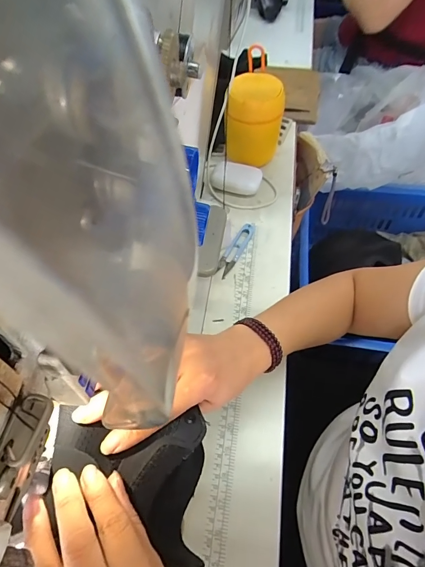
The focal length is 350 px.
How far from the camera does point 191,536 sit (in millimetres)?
347

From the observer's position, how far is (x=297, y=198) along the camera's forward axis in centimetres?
64.5

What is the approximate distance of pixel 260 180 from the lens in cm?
58.9

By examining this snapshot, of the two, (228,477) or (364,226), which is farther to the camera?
(364,226)

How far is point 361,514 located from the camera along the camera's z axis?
27.6 cm

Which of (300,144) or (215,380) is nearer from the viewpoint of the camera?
(215,380)

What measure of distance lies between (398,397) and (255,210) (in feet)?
1.19

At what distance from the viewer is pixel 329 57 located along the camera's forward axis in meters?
1.03

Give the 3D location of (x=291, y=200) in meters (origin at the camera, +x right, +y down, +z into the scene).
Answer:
(0.131, -0.138, 0.583)

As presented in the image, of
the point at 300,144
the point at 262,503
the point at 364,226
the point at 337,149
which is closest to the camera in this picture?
the point at 262,503

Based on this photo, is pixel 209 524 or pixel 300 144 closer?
pixel 209 524

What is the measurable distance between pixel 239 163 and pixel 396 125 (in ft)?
1.16

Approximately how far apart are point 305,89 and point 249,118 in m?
0.25

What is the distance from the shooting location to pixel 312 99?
70.5cm

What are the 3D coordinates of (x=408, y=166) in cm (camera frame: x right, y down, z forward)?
(40.9, -24.5, 73.1)

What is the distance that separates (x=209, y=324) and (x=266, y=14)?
2.898ft

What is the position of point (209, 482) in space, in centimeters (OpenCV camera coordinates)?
(-0.4, 21.1, 37.1)

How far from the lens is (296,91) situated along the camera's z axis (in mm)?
690

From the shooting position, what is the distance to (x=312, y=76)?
732mm

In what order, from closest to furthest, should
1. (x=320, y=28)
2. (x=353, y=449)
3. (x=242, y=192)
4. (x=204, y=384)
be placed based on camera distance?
(x=204, y=384) → (x=353, y=449) → (x=242, y=192) → (x=320, y=28)

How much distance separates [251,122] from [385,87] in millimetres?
663

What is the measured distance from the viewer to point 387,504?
10.59 inches
